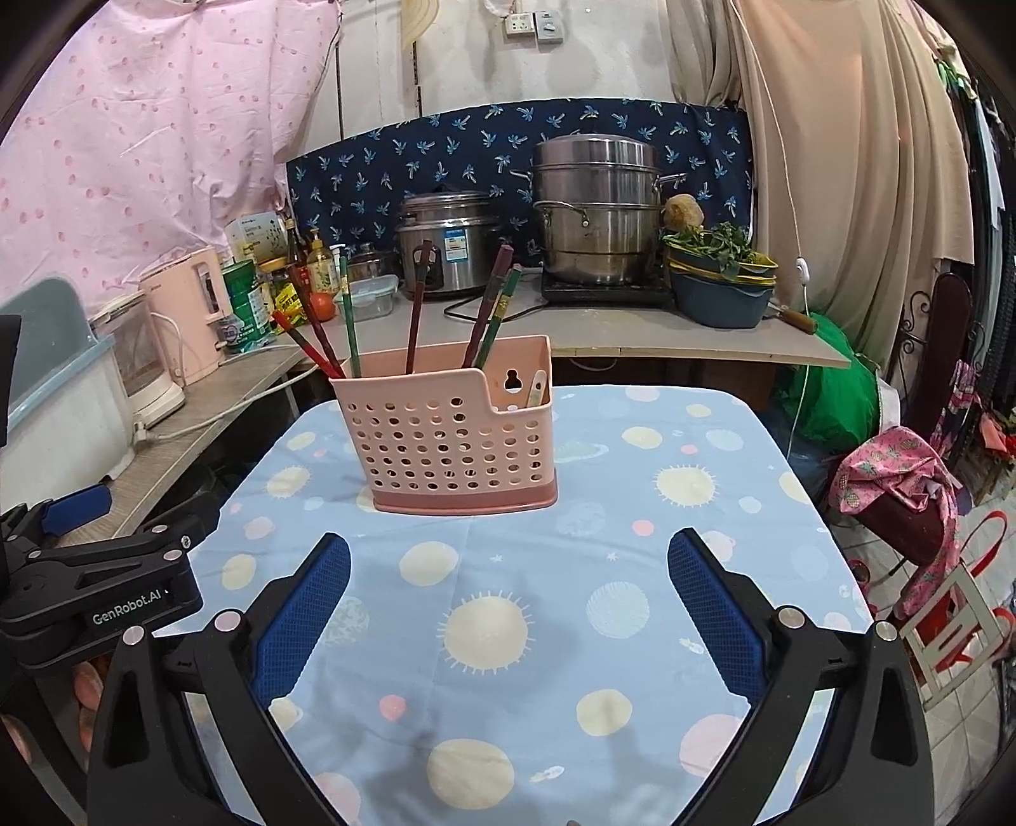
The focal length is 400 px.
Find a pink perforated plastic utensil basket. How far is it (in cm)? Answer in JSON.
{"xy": [451, 439], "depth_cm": 32.4}
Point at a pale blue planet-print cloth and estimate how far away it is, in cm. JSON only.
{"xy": [508, 572], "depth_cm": 30.1}
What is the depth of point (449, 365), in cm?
35.5
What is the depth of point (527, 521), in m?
0.35
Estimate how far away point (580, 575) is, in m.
0.29
